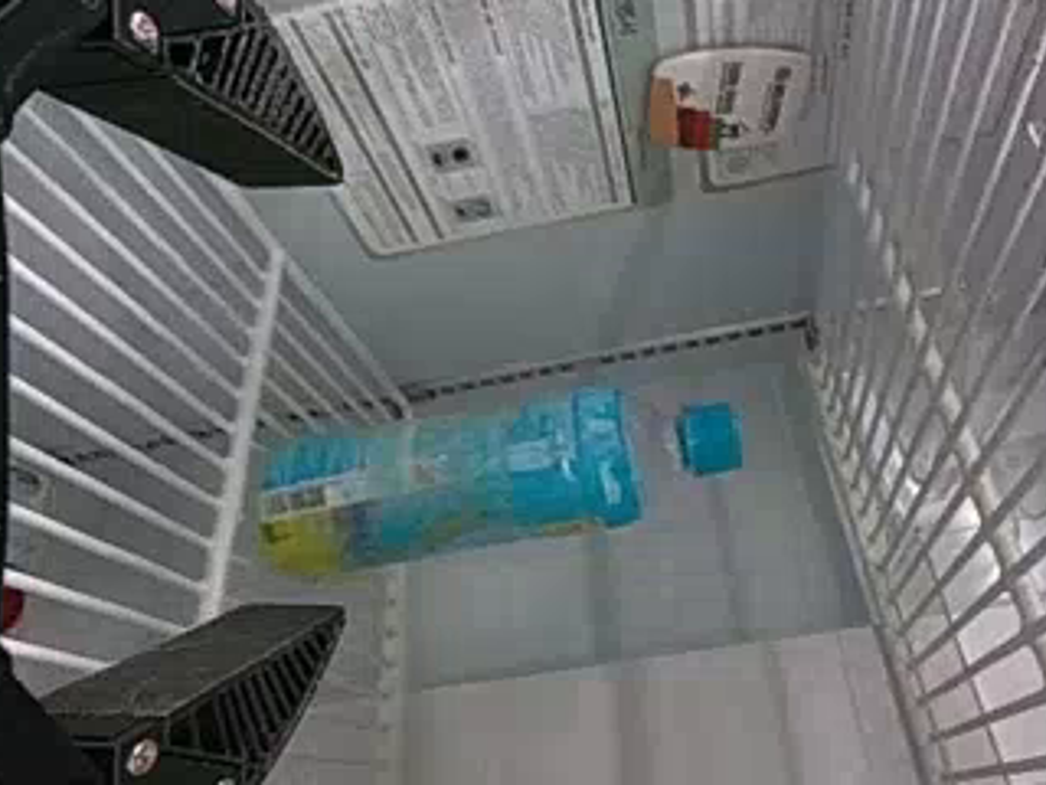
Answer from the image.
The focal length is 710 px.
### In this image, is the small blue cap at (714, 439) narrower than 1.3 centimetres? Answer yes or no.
no

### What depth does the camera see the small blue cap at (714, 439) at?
0.29 metres

